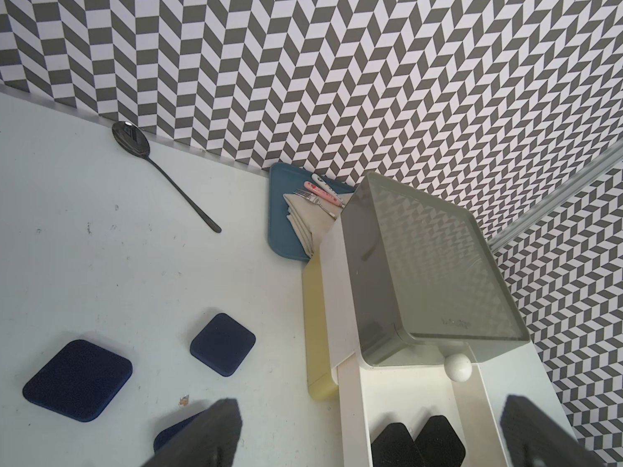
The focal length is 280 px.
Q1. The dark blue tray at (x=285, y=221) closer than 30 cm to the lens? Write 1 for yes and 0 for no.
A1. 0

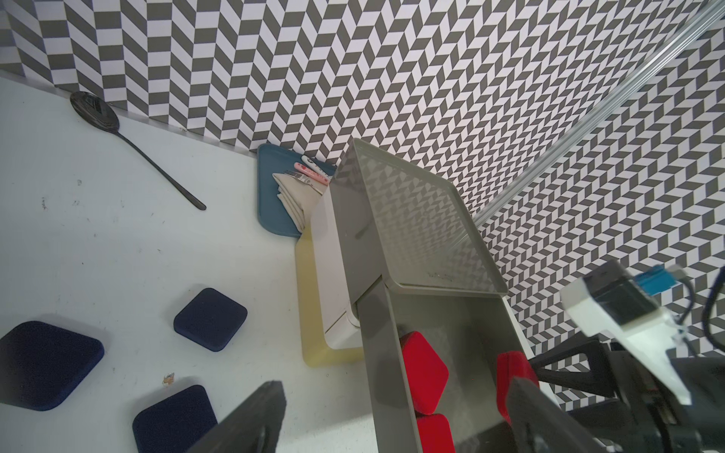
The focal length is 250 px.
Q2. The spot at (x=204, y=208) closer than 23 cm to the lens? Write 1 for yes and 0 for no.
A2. 0

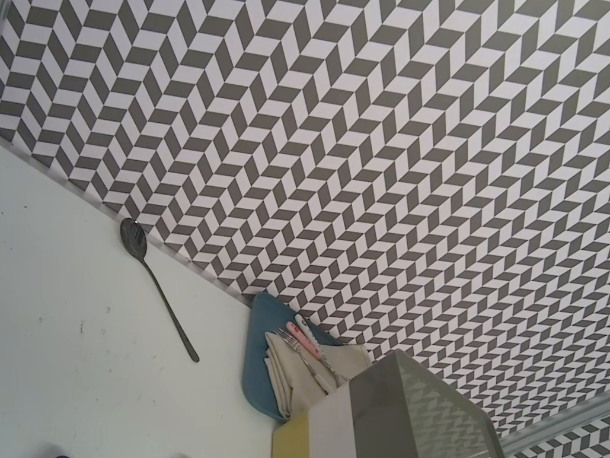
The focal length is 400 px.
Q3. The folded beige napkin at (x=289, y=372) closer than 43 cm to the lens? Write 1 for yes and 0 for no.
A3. 0

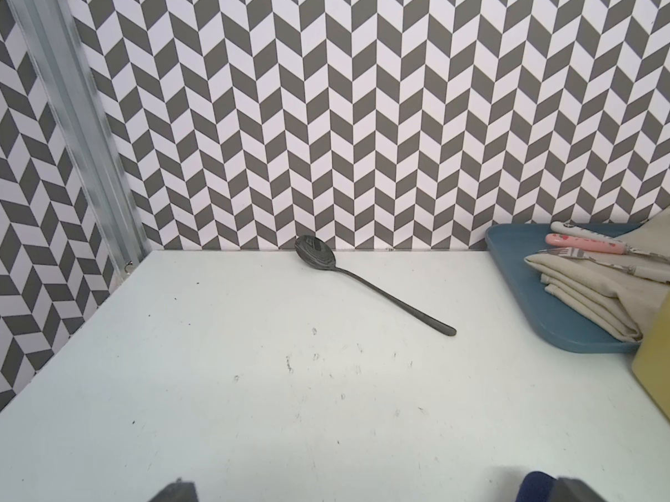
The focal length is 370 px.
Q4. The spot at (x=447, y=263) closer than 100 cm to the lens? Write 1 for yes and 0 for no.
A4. 1

